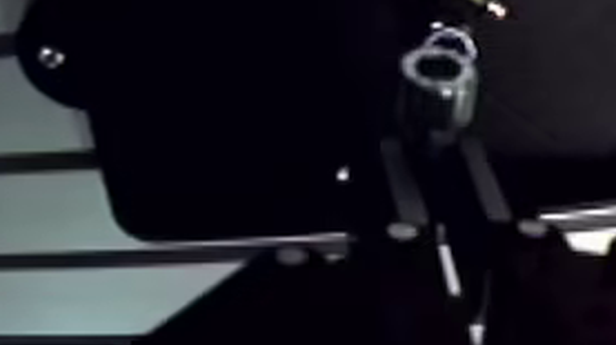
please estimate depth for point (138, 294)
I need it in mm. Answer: 349 mm
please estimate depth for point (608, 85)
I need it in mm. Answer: 286 mm
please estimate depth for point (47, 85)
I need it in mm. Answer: 274 mm
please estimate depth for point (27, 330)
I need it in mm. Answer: 362 mm
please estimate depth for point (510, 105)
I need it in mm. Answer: 289 mm
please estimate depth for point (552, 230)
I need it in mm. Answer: 140 mm
